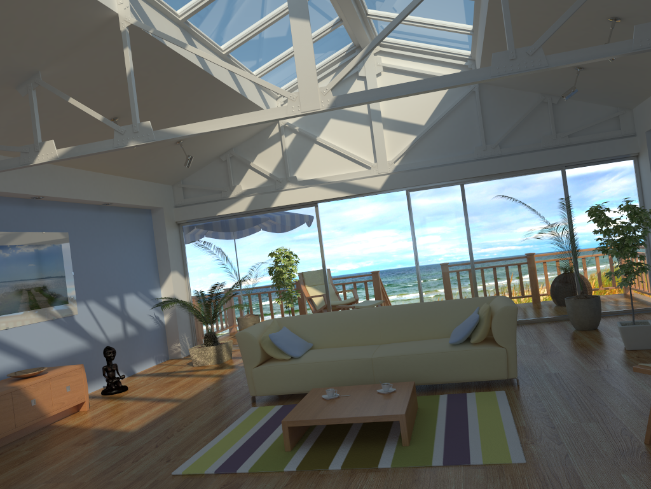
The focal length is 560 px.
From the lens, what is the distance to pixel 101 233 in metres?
7.02

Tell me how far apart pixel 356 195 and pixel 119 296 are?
3.42m

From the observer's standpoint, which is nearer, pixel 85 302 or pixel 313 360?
pixel 313 360

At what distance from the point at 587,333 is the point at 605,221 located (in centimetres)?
166

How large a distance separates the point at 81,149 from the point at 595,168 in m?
6.10

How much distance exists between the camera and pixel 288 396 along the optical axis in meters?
5.12

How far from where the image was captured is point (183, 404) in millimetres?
5318

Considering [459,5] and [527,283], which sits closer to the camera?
[459,5]

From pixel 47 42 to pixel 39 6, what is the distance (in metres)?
0.42

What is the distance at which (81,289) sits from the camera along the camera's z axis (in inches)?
257

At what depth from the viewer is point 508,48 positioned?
3.64m

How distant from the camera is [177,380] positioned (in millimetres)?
6536

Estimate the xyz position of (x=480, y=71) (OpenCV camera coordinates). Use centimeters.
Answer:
(102, -113, 369)

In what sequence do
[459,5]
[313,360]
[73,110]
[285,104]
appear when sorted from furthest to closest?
1. [285,104]
2. [459,5]
3. [73,110]
4. [313,360]

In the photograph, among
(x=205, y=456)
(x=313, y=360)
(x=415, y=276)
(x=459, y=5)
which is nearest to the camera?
(x=205, y=456)

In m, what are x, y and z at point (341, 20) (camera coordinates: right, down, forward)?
(0.20, -2.75, 6.92)

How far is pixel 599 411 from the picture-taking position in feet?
12.1

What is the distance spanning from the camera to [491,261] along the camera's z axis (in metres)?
7.51

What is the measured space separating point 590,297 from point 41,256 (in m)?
6.04

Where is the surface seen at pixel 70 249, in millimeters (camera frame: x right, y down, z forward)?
(-2910, 54, 6427)

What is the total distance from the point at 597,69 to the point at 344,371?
416cm

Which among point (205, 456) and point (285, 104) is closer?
point (205, 456)

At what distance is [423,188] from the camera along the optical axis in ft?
25.2
